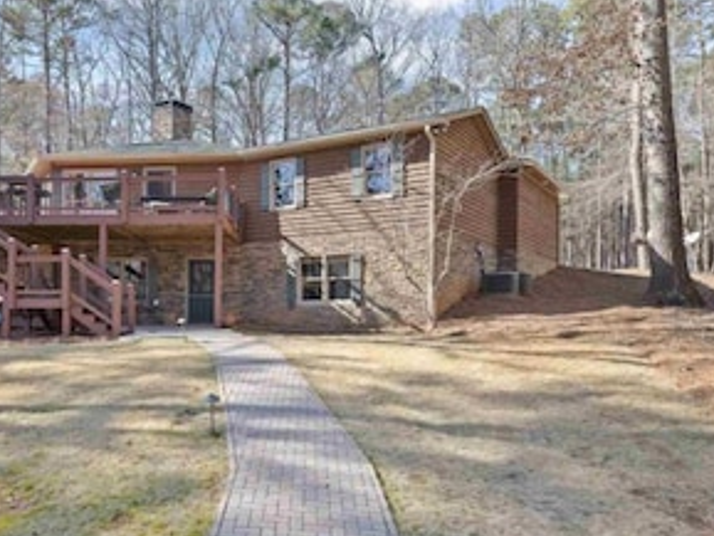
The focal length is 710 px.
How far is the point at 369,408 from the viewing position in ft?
25.6

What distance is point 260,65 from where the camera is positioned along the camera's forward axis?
33252 millimetres

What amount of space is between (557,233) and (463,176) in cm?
1047

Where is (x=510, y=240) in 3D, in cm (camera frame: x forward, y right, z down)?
(2110, 405, -69)

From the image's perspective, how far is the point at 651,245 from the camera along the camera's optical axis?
15.3 metres

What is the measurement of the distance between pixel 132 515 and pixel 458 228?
14.2 m

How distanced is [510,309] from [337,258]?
408cm

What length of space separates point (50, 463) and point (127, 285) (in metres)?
9.70

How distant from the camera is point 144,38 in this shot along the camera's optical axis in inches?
1286

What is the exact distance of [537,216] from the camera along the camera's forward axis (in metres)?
24.0

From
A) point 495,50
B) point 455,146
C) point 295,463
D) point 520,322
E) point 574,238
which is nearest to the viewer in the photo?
point 295,463

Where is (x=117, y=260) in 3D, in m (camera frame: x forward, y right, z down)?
(18.19, -6.41, -0.21)

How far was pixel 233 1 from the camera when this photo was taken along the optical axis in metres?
34.1

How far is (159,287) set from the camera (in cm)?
1816

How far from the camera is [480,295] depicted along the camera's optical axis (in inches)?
755

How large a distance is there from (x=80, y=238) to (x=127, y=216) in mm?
2634

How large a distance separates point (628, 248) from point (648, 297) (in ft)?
109

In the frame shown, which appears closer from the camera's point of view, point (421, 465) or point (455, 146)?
point (421, 465)

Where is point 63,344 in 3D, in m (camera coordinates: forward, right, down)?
(11.52, -5.08, 1.31)

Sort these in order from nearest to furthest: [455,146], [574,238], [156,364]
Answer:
1. [156,364]
2. [455,146]
3. [574,238]

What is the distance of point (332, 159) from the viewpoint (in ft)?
58.1

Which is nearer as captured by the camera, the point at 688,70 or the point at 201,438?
the point at 201,438

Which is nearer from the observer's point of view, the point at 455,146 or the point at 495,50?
the point at 455,146
